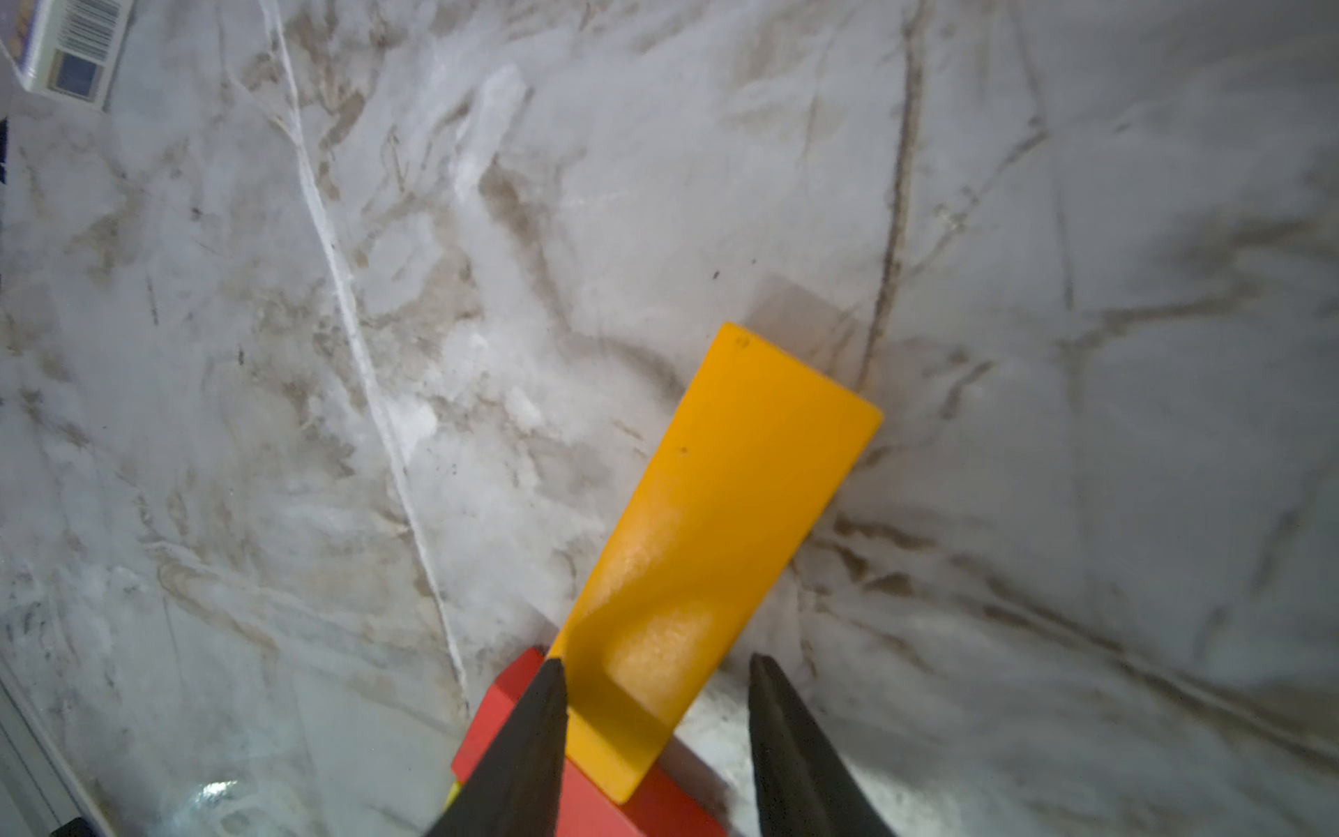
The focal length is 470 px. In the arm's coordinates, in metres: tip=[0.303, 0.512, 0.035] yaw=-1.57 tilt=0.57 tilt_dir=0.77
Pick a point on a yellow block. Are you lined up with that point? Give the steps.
Yellow block: pixel (769, 431)
Spot straight below the gripper: (662, 683)
Gap right in the image ≈ 0.022 m
Gap up in the image ≈ 0.050 m
Image right, in the arm's axes = (cos(yaw), sin(yaw)) = (cos(-1.57), sin(-1.57)) = (0.001, -1.000)
Image up, in the arm's axes = (-sin(yaw), cos(yaw)) = (1.000, 0.001)
Move = gap right · image right + gap up · image up = 0.022 · (0.001, -1.000) + 0.050 · (1.000, 0.001) = (0.050, -0.022) m
Target = tip + move = (0.303, 0.512) + (0.050, -0.022) = (0.353, 0.490) m
Length of the move = √(0.050² + (-0.022)²) = 0.055 m
Lined up (within 0.02 m)? 0.055 ≥ 0.02, so no
